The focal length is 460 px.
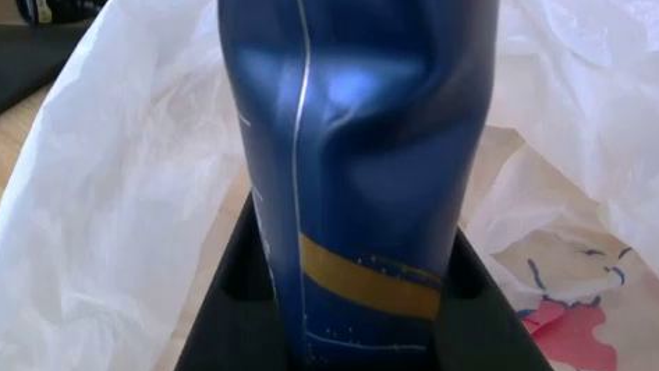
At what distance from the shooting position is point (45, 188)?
10.2 centimetres

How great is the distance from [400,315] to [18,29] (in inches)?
20.49

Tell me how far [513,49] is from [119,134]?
0.440ft

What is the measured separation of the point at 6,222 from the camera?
0.296 feet

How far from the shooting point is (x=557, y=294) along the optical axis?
19.5 centimetres

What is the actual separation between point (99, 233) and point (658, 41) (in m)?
0.17

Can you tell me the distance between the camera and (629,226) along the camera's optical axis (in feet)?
0.57

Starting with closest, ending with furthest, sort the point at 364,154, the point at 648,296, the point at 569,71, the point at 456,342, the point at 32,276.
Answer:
1. the point at 364,154
2. the point at 456,342
3. the point at 32,276
4. the point at 569,71
5. the point at 648,296

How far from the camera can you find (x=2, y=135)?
0.30 metres

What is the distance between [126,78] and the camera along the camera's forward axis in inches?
5.00

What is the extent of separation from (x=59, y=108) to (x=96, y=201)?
0.088ft

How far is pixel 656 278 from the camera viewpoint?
19.2 centimetres

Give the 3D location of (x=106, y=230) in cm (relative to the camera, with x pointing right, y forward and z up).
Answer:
(-6.2, 12.2, -1.3)

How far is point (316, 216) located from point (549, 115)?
148 mm

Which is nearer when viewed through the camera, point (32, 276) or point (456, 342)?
point (456, 342)

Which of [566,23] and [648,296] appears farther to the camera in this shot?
[648,296]

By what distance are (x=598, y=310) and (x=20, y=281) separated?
0.662 feet

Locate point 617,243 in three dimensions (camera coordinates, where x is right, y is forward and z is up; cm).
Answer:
(12.5, 20.4, -2.5)

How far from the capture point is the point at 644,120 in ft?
0.51

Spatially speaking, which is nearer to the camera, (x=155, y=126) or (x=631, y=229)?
(x=155, y=126)

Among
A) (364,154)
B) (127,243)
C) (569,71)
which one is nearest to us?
(364,154)

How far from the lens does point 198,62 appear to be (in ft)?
0.50

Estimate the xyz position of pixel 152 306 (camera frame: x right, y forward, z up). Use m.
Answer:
(-0.056, 0.140, -0.038)
